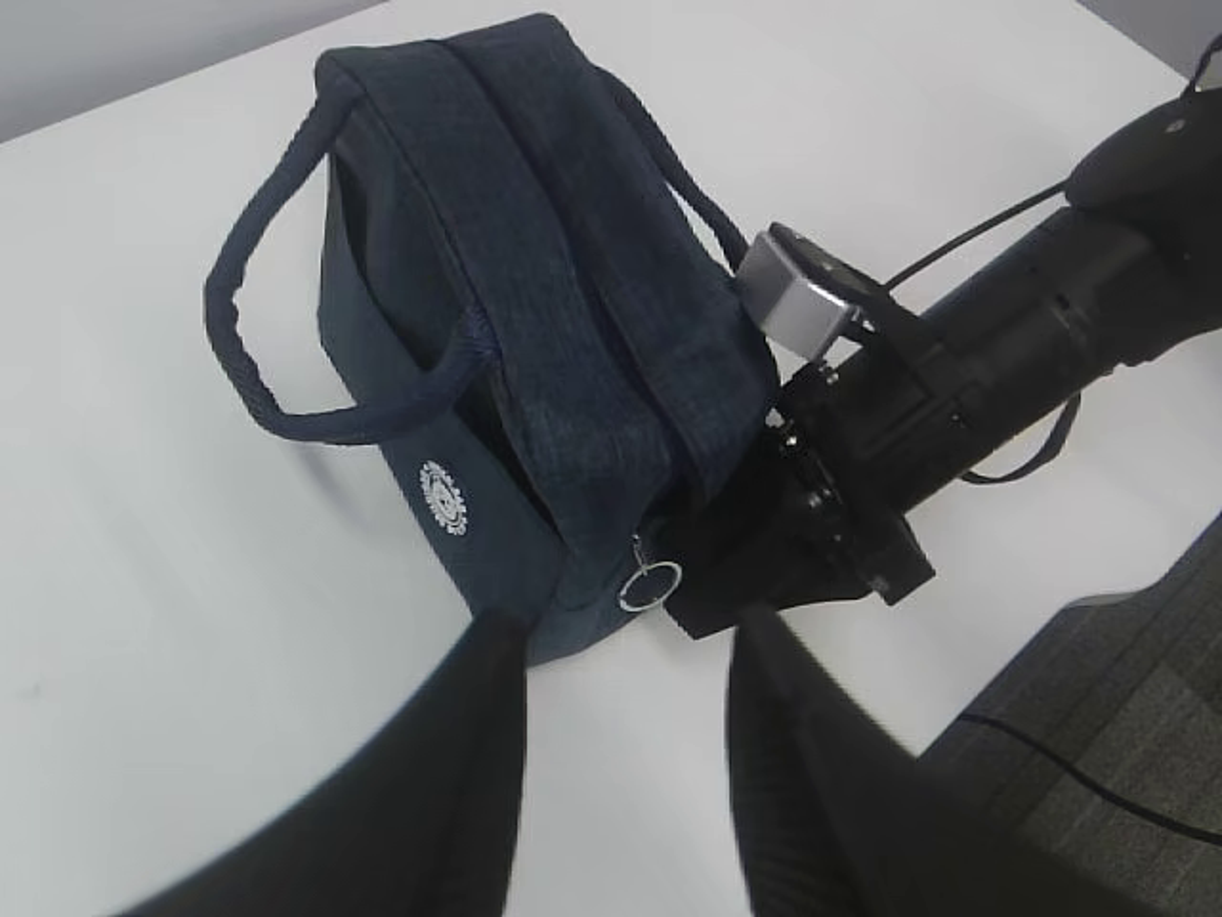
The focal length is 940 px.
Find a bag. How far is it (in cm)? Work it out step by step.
Position in the image: (554, 363)
Edges: (300, 128), (714, 493)
Span in the image = √((714 − 300)² + (493 − 128)²) = 552 px
True span ≈ 18.0 cm
Depth = focal length × true span / span in the image = 940 × 18.0 / 552 = 30.7 cm
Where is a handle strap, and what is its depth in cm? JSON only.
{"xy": [363, 425], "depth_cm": 29.2}
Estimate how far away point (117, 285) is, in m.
0.51
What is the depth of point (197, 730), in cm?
40.3
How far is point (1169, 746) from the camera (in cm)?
128.8
